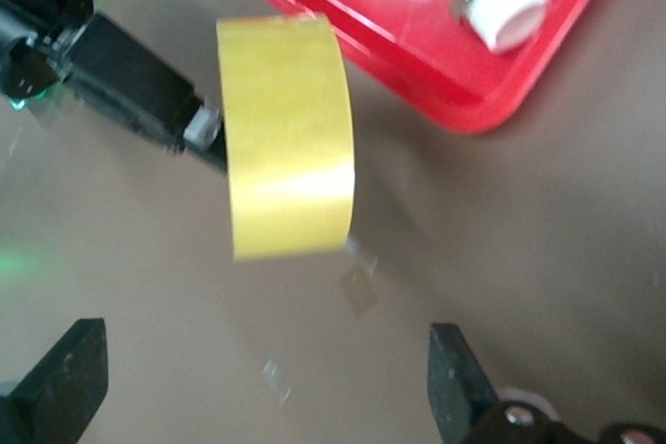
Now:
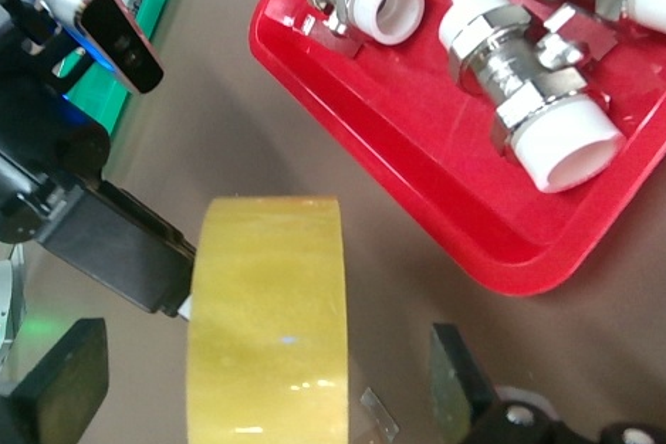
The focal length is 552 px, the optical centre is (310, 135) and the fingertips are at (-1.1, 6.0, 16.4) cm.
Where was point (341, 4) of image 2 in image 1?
out of view
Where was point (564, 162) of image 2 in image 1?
[508, 23]
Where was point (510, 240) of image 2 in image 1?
[464, 94]
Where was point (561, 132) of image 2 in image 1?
out of view
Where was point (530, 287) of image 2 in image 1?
[482, 123]
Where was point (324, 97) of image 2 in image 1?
out of view
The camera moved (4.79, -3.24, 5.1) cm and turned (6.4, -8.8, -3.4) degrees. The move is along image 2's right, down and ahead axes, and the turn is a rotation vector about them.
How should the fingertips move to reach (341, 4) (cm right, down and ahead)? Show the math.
Same point in image 1: out of view, so can't triangulate
Estimated depth: about 35.1 cm
Right of the camera = (x - centre x) * depth / focal length = (341 - 310) * 35.1 / 552 = 2.0 cm
Down from the camera = (y - centre y) * depth / focal length = (4 - 135) * 35.1 / 552 = -8.3 cm
From the fingertips = (right, down, depth) - fingertips = (2.0, -8.3, 35.1) - (-1.1, 6.0, 16.4) = (3.1, -14.3, 18.7) cm
Between the fingers? no
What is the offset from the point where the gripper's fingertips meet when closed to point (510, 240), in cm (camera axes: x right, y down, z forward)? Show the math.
Same point in image 1: (464, 94)
Lens distortion: small
Without the rotation = (464, 94) rotated by (-6.4, 8.8, 3.4) degrees = (561, 168)
Parallax in y = 168 - 240 = -72 px
Pixels from centre = 168 - 135 = 33 px
Depth = (focal length * move down - pixels from centre * move ahead) / parallax = (552 * (-3.24) - 33 * 5.1) / (-72) = (-1788.48 - 168.3) / (-72) = -1956.78 / (-72) = 27.2 cm
Right of the camera = (x - centre x) * depth / focal length = (510 - 310) * 27.2 / 552 = 9.9 cm
Down from the camera = (y - centre y) * depth / focal length = (240 - 135) * 27.2 / 552 = 5.2 cm
From the fingertips = (right, down, depth) - fingertips = (9.9, 5.2, 27.2) - (-1.1, 6.0, 16.4) = (11.0, -0.8, 10.8) cm
Between the fingers? no
